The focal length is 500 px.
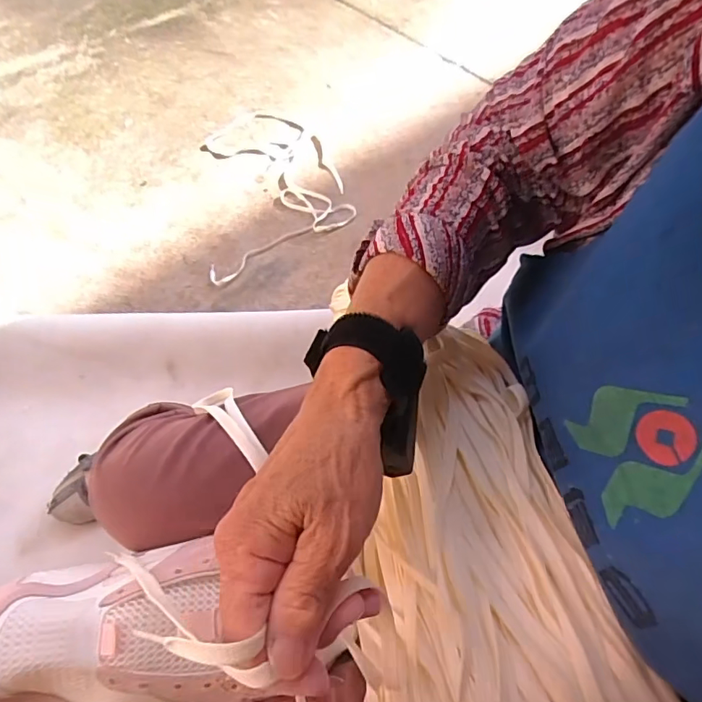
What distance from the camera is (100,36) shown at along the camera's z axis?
1.769 metres

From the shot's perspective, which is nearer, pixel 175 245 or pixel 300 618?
pixel 300 618

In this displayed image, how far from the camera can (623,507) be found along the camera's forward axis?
241mm

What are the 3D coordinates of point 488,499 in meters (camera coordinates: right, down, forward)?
(0.084, 0.092, 0.305)

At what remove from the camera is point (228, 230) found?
107.7 centimetres

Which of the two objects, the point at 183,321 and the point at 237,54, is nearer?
the point at 183,321

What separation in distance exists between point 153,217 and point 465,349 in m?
0.980

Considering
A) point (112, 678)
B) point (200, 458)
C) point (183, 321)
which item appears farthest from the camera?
point (183, 321)

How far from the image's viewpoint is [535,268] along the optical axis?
0.356m

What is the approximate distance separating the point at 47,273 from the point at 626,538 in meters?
1.131

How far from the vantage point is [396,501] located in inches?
12.25

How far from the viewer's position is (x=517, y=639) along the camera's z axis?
0.876 feet

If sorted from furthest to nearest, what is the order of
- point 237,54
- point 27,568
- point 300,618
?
point 237,54 > point 27,568 > point 300,618

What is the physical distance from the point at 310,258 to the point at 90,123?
2.745 feet

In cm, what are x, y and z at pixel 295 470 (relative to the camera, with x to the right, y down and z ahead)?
(-2.3, 4.9, 20.2)

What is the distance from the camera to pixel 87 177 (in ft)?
4.008

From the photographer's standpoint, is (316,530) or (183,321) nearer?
(316,530)

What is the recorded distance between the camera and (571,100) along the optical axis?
257 millimetres

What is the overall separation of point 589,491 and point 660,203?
141mm

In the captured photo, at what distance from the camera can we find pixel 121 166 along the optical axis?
4.080ft

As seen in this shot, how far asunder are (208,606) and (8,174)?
4.500ft

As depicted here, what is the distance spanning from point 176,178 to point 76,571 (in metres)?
1.096

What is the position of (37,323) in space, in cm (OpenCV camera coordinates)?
(-54.3, -4.5, 85.5)
